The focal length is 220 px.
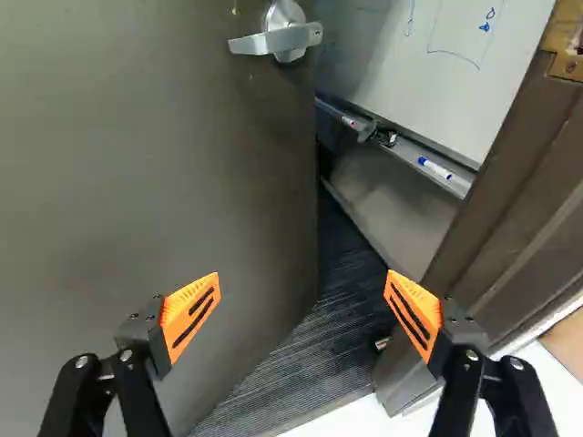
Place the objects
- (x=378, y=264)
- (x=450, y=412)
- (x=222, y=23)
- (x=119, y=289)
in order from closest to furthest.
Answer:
1. (x=450, y=412)
2. (x=222, y=23)
3. (x=119, y=289)
4. (x=378, y=264)

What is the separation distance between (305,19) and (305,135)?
193 millimetres

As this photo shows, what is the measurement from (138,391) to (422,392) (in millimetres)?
639

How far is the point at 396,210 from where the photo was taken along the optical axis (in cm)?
109.5

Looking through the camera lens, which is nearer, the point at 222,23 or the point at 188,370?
the point at 222,23

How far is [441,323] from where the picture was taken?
0.116m

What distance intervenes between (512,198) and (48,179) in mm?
513

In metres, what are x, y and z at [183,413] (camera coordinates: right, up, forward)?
(-0.361, -0.582, 0.669)

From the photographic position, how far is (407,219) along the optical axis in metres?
1.041

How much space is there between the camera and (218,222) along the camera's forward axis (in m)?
0.442

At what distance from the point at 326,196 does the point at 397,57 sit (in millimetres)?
1104

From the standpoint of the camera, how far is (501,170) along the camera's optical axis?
0.727ft

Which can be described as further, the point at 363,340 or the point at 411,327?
the point at 363,340

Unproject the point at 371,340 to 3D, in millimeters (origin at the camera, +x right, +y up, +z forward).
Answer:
(311, -491, 940)

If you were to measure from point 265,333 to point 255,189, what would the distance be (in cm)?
58.8

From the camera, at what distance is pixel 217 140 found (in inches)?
14.33

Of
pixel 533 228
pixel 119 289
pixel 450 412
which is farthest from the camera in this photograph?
pixel 119 289

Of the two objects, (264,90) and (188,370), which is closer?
(264,90)

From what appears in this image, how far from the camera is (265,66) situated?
36.1cm

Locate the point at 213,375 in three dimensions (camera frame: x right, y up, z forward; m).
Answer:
(-0.274, -0.474, 0.693)

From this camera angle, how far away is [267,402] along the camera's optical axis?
806mm

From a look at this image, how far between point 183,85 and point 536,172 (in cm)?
41.4

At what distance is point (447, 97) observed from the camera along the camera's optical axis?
569mm
